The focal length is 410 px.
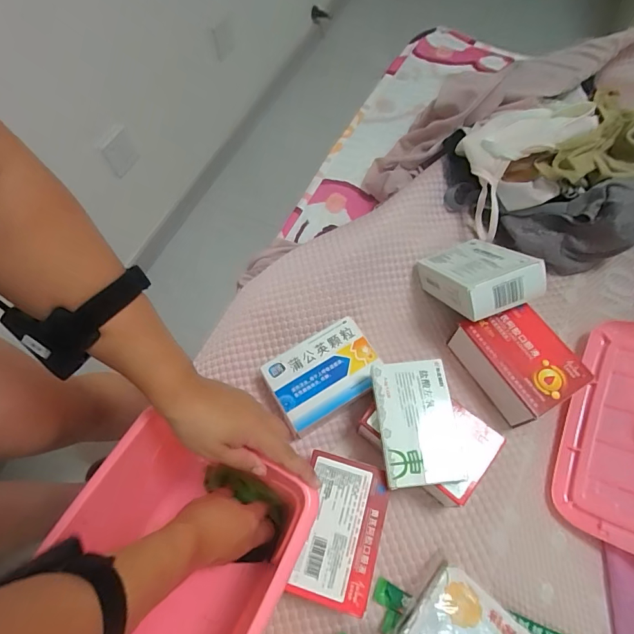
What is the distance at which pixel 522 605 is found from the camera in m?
0.444

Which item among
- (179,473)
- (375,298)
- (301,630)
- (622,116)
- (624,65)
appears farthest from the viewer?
(624,65)

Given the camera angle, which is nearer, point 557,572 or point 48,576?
point 48,576

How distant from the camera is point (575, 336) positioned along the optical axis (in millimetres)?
574

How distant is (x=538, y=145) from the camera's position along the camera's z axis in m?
0.548

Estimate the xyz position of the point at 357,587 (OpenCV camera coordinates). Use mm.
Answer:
(39, 264, 399)

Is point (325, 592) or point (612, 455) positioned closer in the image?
point (325, 592)

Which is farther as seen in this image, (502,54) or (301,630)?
(502,54)

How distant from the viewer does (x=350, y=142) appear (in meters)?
0.756

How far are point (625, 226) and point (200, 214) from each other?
1.119 meters

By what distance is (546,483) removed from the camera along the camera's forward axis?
0.495 meters

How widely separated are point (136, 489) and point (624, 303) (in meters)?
0.711

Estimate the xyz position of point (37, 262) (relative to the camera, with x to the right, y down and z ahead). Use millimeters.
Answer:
(-188, -37, 275)

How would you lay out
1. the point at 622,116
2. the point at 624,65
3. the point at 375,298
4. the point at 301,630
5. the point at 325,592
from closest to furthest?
the point at 325,592
the point at 301,630
the point at 375,298
the point at 622,116
the point at 624,65

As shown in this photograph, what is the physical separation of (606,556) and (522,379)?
0.680 feet

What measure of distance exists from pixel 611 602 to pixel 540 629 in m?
0.082

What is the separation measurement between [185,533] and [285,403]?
183mm

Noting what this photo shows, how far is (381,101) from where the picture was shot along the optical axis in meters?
0.804

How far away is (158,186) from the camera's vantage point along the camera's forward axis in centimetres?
126.3

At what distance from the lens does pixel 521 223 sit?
59.4 cm

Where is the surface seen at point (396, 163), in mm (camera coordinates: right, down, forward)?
(130, -249, 667)

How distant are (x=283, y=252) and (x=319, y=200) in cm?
12.4

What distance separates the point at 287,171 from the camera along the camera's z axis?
51.63 inches
